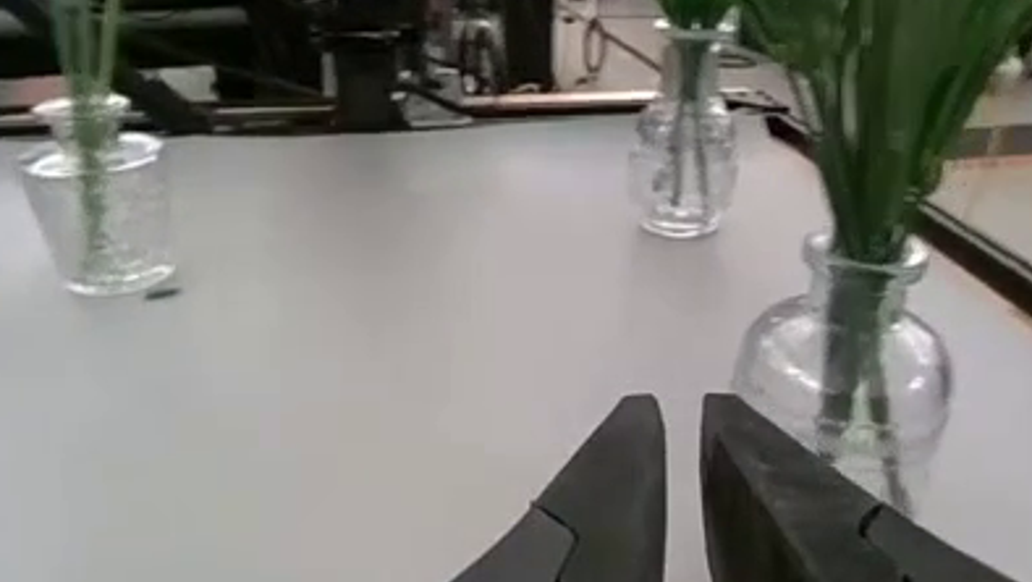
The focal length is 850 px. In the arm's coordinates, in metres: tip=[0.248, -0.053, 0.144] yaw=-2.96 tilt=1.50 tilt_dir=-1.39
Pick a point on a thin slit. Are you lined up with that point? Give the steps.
Thin slit: at (682, 444)
Where the gripper would land if lowered straight down: below the picture
Error right in the picture ≈ -0.002 m
Error up in the picture ≈ -0.018 m (measured parallel to the ground, though from here the point appears above the landing spot)
Picture right, in the arm's axes = (cos(yaw), sin(yaw)) = (cos(-2.96), sin(-2.96)) = (-0.984, -0.181)
Picture up, in the arm's axes = (-sin(yaw), cos(yaw)) = (0.181, -0.984)
Move = error right × picture right + error up × picture up = -0.002 × (-0.984, -0.181) + (-0.018) × (0.181, -0.984) = (-0.001, 0.018) m
New position = tip + move = (0.248, -0.053) + (-0.001, 0.018) = (0.247, -0.035) m
Length of the move = √((-0.001)² + 0.018²) = 0.018 m
Lined up (within 0.02 m)? 0.018 < 0.02, so yes
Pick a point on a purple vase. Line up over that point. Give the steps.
Purple vase: at (852, 349)
Where the gripper would land if lowered straight down: below the picture
Error right in the picture ≈ 0.067 m
Error up in the picture ≈ 0.128 m
Picture right, in the arm's axes = (cos(yaw), sin(yaw)) = (cos(-2.96), sin(-2.96)) = (-0.984, -0.181)
Picture up, in the arm's axes = (-sin(yaw), cos(yaw)) = (0.181, -0.984)
Move = error right × picture right + error up × picture up = 0.067 × (-0.984, -0.181) + 0.128 × (0.181, -0.984) = (-0.043, -0.138) m
New position = tip + move = (0.248, -0.053) + (-0.043, -0.138) = (0.205, -0.191) m
Length of the move = √((-0.043)² + (-0.138)²) = 0.145 m
Already lined up (within 0.02 m)? 0.145 ≥ 0.02, so no
